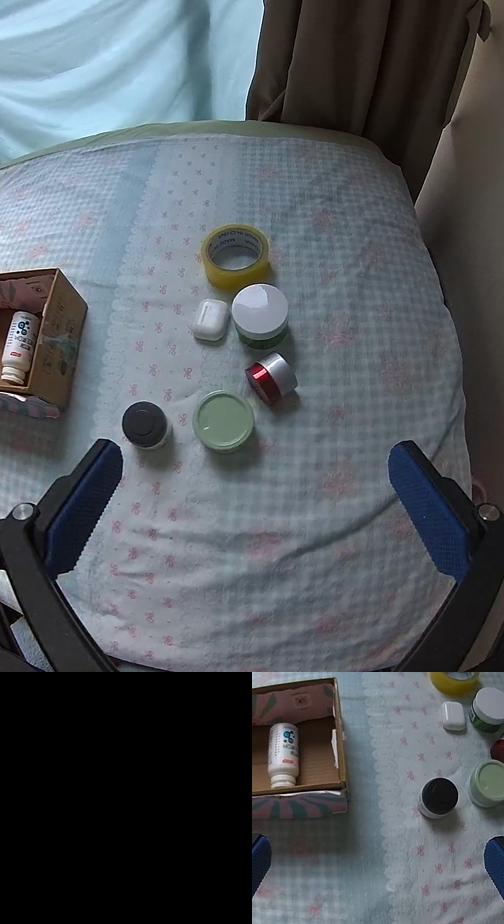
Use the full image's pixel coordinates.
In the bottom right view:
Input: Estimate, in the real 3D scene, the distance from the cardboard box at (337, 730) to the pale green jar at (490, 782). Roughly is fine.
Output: 24 centimeters
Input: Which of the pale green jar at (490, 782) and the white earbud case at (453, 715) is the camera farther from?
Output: The white earbud case
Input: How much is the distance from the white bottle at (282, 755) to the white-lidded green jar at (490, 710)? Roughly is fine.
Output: 35 centimeters
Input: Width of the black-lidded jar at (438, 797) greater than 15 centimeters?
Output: No
